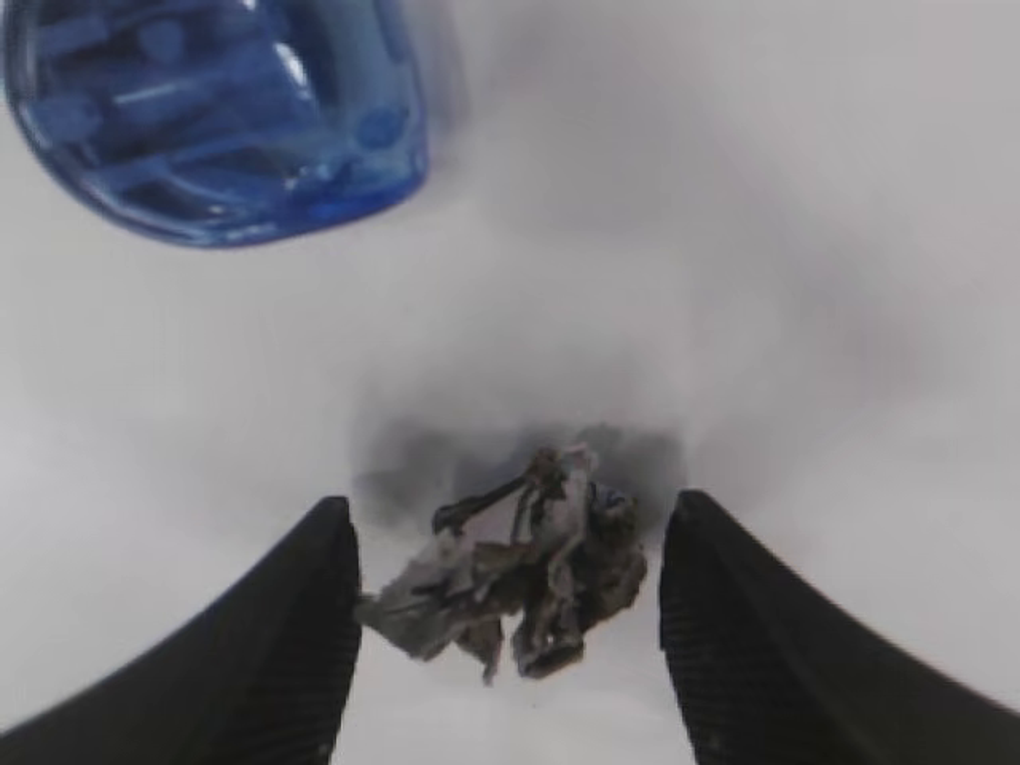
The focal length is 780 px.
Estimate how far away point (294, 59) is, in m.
0.08
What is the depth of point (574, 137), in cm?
9.8
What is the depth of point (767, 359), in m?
0.11
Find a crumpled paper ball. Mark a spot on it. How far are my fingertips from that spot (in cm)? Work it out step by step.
Where the fingertips would meet: pixel (506, 517), depth ≈ 12.1 cm
Crumpled paper ball: pixel (510, 590), depth ≈ 10.8 cm
Ahead = object depth - fingertip depth = 10.8 - 12.1 = -1.3 cm
Right of the fingertips ≈ 0.1 cm
Down from the fingertips ≈ 0.7 cm
Straight-line distance = sqrt(ahead^2 + right^2 + down^2) = sqrt((-1.3)^2 + 0.1^2 + 0.7^2) = 1.5 cm
